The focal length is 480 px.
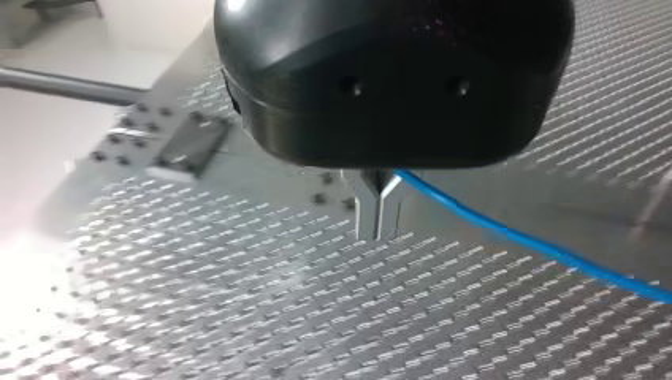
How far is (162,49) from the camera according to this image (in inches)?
77.94

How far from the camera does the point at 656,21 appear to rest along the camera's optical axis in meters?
0.721

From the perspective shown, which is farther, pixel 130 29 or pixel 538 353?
pixel 130 29

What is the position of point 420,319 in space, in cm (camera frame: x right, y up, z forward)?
(6.2, -8.9, 37.5)

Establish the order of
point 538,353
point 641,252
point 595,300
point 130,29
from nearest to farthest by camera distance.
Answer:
point 538,353, point 595,300, point 641,252, point 130,29

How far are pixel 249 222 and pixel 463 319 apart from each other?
0.206 metres

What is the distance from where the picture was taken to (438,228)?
43.8 centimetres

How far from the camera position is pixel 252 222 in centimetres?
44.5

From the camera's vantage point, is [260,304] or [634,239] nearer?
[260,304]

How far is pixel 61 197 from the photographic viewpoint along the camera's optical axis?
469 mm

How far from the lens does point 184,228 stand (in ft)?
1.444

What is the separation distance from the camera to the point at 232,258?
0.417m

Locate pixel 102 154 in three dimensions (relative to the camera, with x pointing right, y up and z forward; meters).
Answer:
(-0.253, 0.054, 0.512)

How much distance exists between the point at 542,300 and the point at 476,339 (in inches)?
2.69

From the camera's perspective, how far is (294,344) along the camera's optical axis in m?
0.361

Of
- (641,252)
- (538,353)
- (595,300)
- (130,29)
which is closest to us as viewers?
(538,353)

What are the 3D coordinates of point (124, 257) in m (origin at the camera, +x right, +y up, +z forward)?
(-0.188, -0.045, 0.418)

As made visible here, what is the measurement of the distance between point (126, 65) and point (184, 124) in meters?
1.601

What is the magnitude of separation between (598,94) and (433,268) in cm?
34.8

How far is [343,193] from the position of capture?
0.470m

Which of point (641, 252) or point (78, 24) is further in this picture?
point (78, 24)

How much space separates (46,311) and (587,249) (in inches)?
17.75

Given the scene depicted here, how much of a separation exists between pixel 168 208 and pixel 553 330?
350 millimetres
